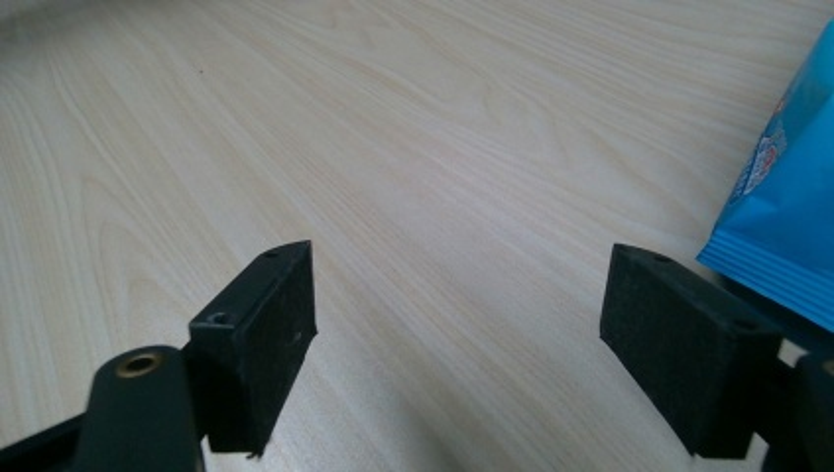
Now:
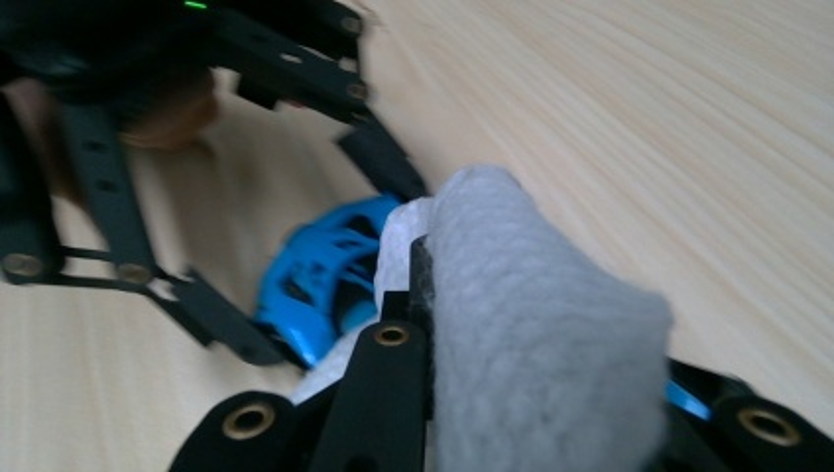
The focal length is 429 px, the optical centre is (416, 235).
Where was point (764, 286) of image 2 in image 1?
[489, 19]
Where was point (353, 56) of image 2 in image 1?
moved
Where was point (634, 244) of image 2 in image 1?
[419, 18]
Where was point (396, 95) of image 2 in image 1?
out of view
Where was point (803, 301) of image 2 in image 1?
[508, 21]
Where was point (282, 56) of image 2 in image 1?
moved
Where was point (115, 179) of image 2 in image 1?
moved
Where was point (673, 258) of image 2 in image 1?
[441, 19]
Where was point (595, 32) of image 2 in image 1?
out of view
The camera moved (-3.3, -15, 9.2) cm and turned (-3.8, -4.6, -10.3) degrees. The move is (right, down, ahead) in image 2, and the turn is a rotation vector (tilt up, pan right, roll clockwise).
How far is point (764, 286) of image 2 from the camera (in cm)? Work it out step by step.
Match in image 1: (489, 19)
Lens distortion: small
With the camera's turn undone = (489, 19) rotated by (3.8, 4.6, 10.3) degrees = (571, -2)
Shift in y = -2 - 286 = -288 px
Pixels from centre = -2 - 235 = -237 px
Depth = (focal length * move down - pixels from centre * move ahead) / shift = (429 * (-15) - (-237) * 9.2) / (-288) = (-6435 - (-2180.4)) / (-288) = -4254.6 / (-288) = 14.8 cm
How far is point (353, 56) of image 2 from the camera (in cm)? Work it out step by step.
Match in image 1: it moved, so can't triangulate
Depth ≈ 14.6 cm
